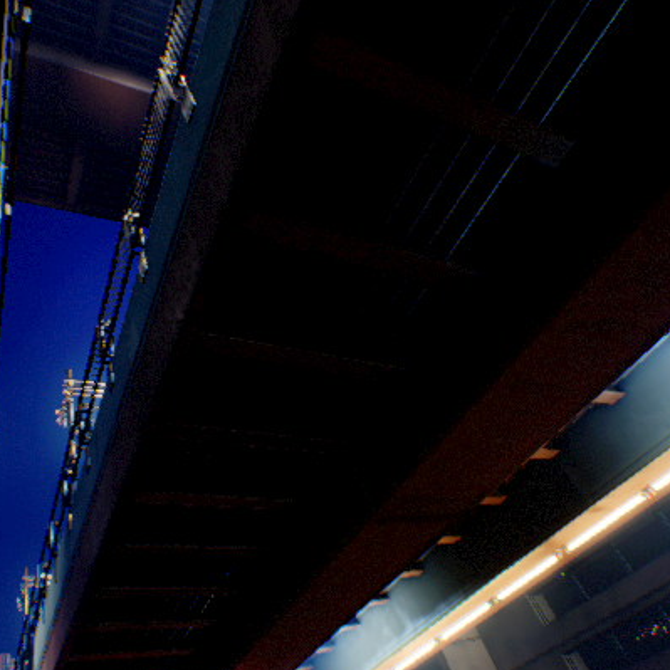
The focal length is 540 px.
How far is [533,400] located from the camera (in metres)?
7.56

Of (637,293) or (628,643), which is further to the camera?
(628,643)

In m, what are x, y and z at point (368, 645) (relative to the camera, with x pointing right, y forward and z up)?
(0.94, 16.03, -9.48)

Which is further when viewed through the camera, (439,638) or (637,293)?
(439,638)

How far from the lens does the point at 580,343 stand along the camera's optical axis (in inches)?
274

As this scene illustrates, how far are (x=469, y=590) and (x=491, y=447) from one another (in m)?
7.12

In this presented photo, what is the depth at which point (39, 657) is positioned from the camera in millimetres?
14525

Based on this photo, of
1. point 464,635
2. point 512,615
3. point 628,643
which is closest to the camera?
point 628,643

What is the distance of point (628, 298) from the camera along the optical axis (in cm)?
665

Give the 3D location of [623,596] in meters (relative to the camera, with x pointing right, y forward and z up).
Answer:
(13.07, 26.29, -12.23)

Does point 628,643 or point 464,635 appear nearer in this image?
point 628,643

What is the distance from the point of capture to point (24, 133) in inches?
705

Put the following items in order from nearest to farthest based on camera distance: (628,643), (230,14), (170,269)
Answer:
(230,14), (170,269), (628,643)

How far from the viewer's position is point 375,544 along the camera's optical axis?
9.23m

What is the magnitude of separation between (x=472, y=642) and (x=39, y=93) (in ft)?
125

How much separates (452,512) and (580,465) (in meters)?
3.78

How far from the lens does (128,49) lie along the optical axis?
17.6 meters

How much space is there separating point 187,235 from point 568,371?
513 centimetres

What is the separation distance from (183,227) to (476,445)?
503 centimetres

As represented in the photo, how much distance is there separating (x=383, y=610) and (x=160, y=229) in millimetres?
13231

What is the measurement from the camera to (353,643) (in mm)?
16588

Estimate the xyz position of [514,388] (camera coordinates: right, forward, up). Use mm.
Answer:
(2201, 7178, -716)

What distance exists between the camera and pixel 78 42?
16.8 m
